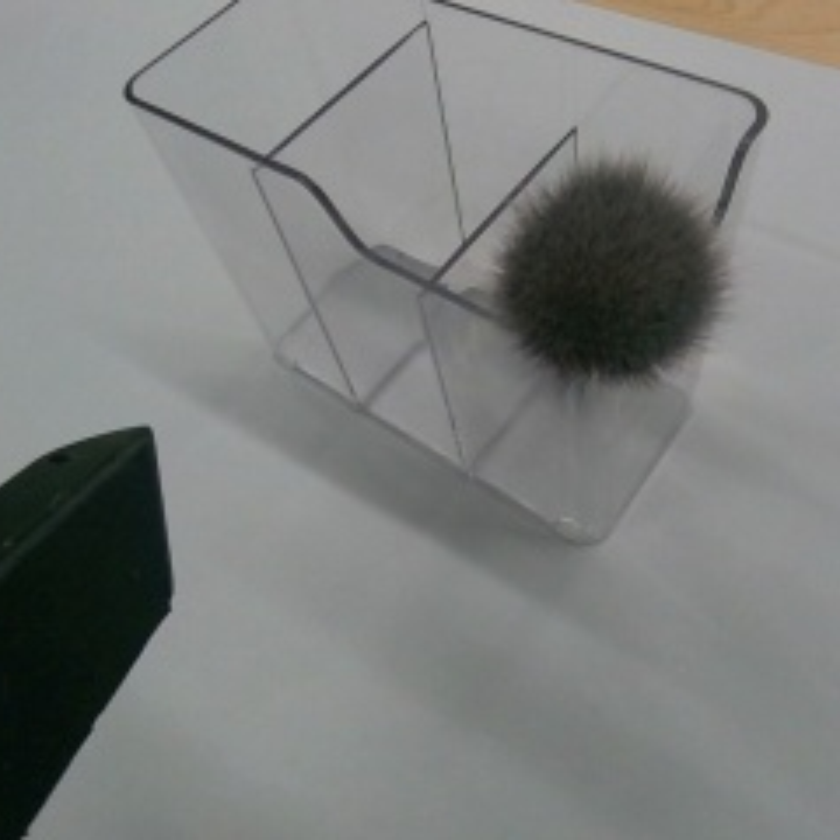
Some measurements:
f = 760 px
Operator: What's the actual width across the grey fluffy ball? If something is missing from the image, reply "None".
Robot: 26 millimeters
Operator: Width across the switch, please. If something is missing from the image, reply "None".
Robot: None
